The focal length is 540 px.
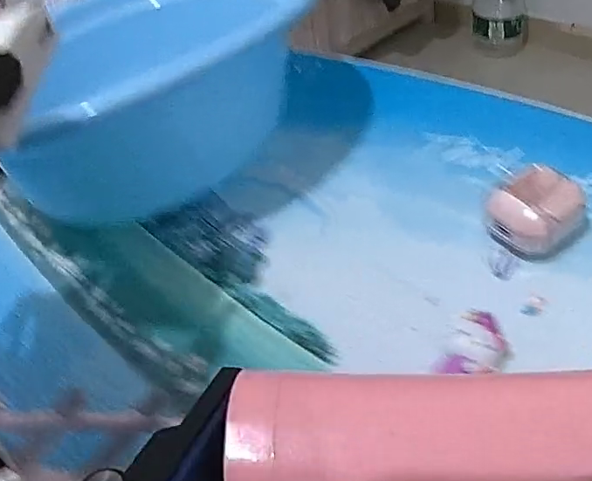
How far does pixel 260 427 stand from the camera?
3.78 inches

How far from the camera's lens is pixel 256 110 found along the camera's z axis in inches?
11.74

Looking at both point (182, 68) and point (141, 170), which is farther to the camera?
point (141, 170)

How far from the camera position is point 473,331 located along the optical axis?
19.3 centimetres

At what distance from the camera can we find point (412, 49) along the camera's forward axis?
1.620 metres

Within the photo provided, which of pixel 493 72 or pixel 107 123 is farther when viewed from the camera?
pixel 493 72

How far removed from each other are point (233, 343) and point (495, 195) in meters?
0.140

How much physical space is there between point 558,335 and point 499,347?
3.4 cm

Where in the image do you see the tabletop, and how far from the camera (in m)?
(360,195), 0.294 m

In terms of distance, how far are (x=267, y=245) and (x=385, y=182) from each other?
7.6 centimetres

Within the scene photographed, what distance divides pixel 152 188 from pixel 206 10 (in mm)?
194

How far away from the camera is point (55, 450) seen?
0.694ft

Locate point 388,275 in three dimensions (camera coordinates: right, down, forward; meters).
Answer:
(0.043, 0.016, 0.247)

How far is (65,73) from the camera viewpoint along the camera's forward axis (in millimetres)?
395

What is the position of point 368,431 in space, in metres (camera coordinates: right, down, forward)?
(0.012, 0.035, 0.093)

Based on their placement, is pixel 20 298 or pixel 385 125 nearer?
pixel 20 298

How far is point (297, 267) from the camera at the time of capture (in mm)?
262

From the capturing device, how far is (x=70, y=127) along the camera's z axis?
21.5 cm
